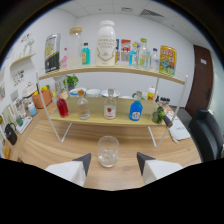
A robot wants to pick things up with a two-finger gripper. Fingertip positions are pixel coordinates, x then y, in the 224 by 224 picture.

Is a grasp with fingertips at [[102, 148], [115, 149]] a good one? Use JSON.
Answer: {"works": false, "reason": "too_narrow"}

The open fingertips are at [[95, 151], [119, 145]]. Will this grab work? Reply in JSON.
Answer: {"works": true}

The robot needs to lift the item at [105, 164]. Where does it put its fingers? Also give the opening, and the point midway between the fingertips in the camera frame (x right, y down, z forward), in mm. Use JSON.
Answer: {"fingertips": [[95, 148], [121, 149]], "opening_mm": 82, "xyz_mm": [-11, 113, 254]}

